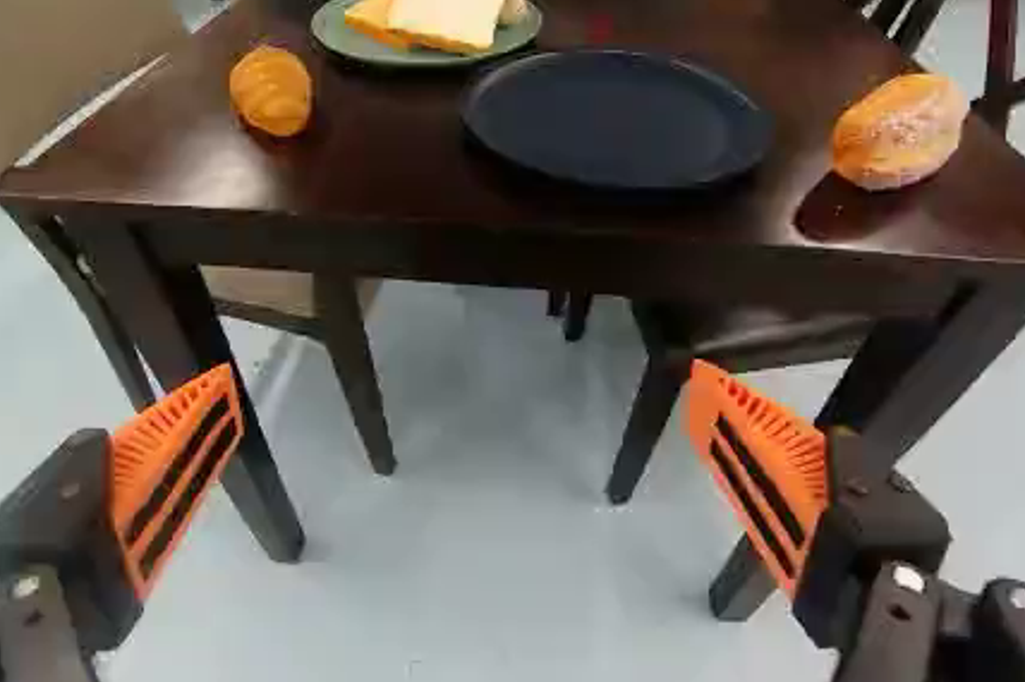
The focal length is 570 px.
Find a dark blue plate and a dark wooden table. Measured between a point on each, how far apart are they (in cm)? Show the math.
Dark blue plate: pixel (623, 128), depth ~ 48.4 cm
Dark wooden table: pixel (393, 147), depth ~ 46.3 cm
Offset across the image ~ 19.4 cm
Depth offset = 48.4 - 46.3 = 2.1 cm
Total distance = sqrt(offset across the image**2 + depth offset**2) = sqrt(19.4**2 + 2.1**2) = 19.5 cm
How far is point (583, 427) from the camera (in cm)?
108.4
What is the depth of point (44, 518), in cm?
10.7
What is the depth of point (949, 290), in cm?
39.3
